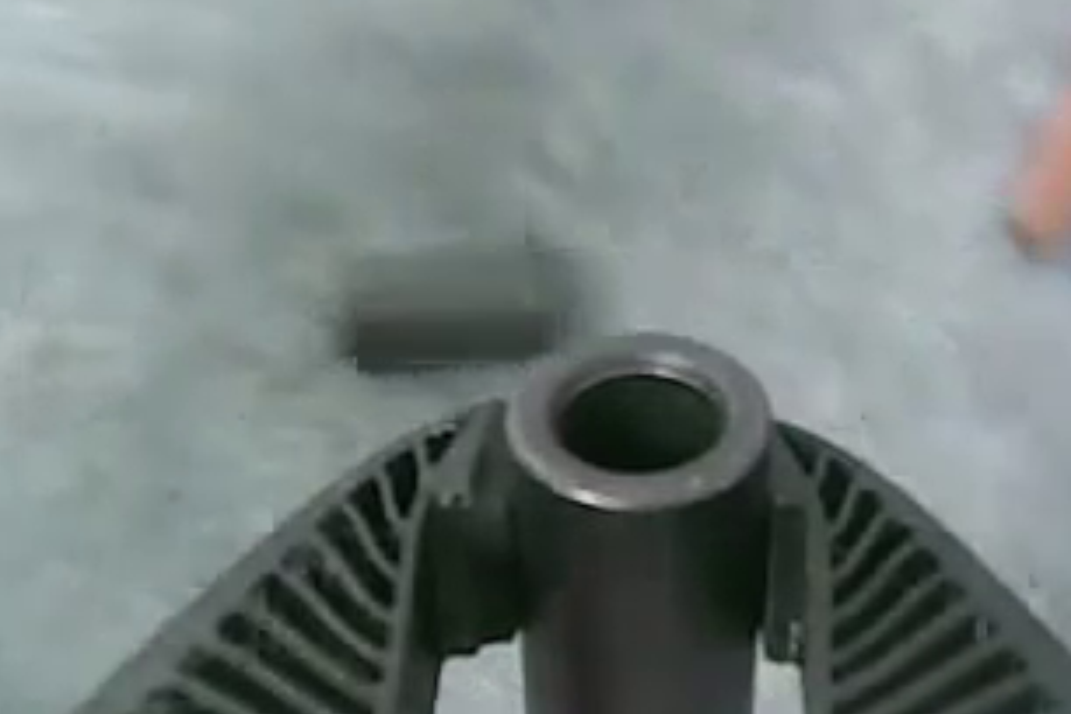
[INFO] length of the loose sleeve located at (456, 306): 0.041 metres
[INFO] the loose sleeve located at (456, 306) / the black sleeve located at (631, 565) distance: 0.137 metres
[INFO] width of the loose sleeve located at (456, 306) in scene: 0.019 metres
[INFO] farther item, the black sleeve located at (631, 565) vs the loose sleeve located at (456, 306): the loose sleeve
